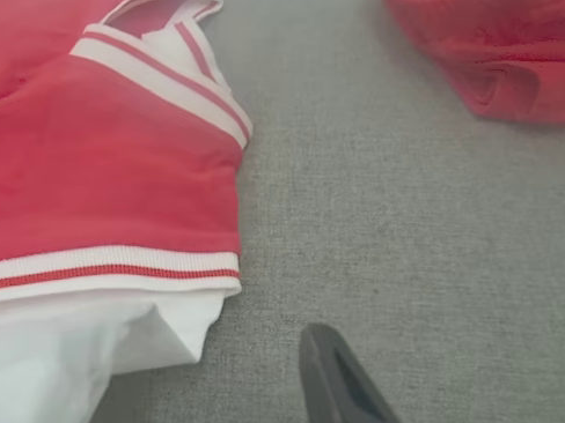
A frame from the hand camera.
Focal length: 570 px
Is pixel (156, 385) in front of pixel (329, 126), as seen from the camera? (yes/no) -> yes
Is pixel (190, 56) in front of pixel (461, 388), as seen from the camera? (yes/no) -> no
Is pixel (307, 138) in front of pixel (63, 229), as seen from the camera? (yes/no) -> no
